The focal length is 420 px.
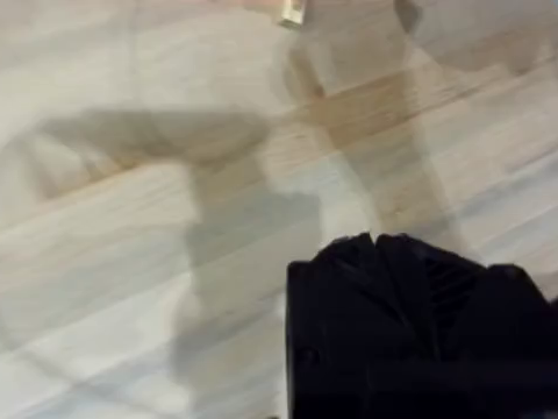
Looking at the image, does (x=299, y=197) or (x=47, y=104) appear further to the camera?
(x=299, y=197)

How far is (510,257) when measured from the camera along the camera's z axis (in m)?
0.445

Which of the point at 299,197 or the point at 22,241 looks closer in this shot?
the point at 22,241

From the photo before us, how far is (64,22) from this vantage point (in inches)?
11.92

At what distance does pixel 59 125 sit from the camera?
30.9cm

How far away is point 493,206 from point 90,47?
39.5 cm

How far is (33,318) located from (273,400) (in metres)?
0.211

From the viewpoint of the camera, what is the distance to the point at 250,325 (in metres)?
0.368

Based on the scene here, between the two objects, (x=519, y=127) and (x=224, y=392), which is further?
(x=519, y=127)

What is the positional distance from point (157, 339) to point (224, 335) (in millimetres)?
56

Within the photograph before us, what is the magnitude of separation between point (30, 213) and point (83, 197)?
37 millimetres

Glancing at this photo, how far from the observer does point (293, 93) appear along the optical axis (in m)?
0.360

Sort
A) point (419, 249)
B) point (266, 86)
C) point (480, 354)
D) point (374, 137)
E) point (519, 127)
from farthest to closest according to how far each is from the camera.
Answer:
point (519, 127) → point (374, 137) → point (266, 86) → point (419, 249) → point (480, 354)

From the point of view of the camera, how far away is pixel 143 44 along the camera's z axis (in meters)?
0.320

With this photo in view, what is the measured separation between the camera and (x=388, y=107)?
1.273 ft

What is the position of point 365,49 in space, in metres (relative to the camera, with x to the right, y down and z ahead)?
(0.077, -0.141, 0.376)

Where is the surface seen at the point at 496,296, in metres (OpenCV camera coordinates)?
(0.077, 0.031, 0.150)

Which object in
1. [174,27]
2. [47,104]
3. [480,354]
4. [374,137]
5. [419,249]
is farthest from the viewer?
[374,137]

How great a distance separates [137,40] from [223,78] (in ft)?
0.227

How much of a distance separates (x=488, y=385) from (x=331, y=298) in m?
0.056

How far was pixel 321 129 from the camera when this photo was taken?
370mm

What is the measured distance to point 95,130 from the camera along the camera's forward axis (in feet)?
1.039

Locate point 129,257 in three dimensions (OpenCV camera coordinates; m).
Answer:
(-0.118, 0.038, 0.333)
